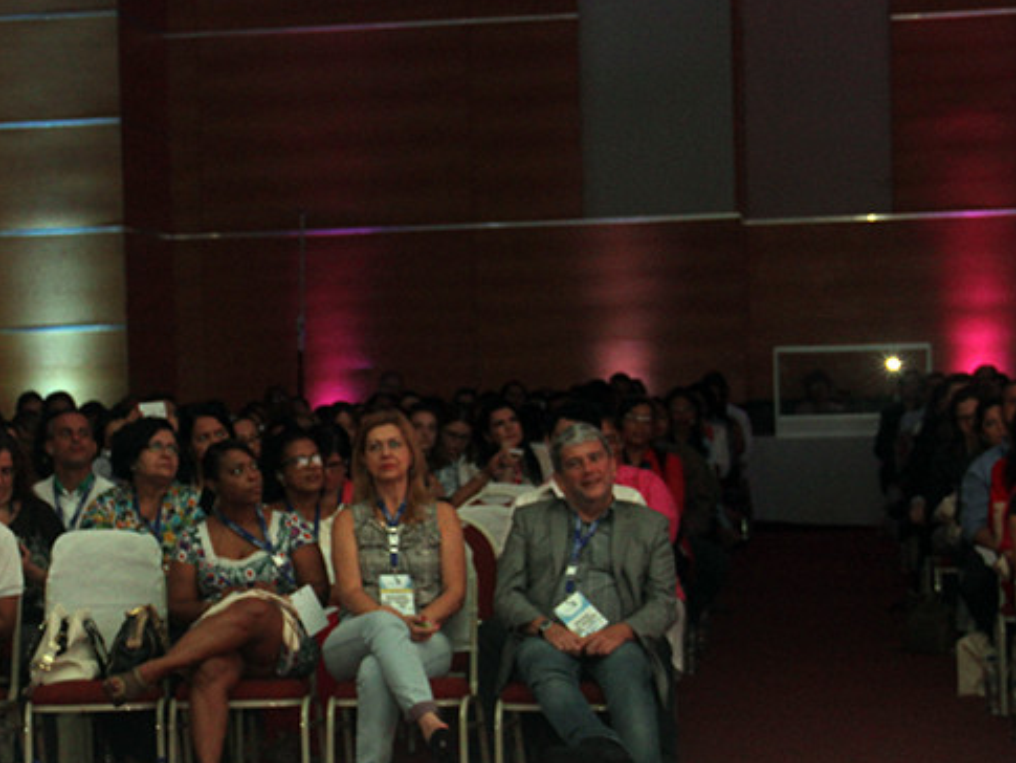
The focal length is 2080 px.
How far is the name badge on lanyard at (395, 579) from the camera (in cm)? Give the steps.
Edge pixels: (386, 512), (400, 616)
True size ≈ 28.2 cm
Size in the image = √((400 - 386)² + (616 - 512)²) = 105 px
Distance from the camera = focal length × true size / size in the image = 2080 × 28.2 / 105 = 558.6 cm
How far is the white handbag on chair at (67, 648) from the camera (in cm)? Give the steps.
Edge pixels: (30, 660), (105, 660)
True size ≈ 20.3 cm
Size in the image = 105 - 30 = 75 px
Distance from the camera = focal length × true size / size in the image = 2080 × 20.3 / 75 = 563.0 cm
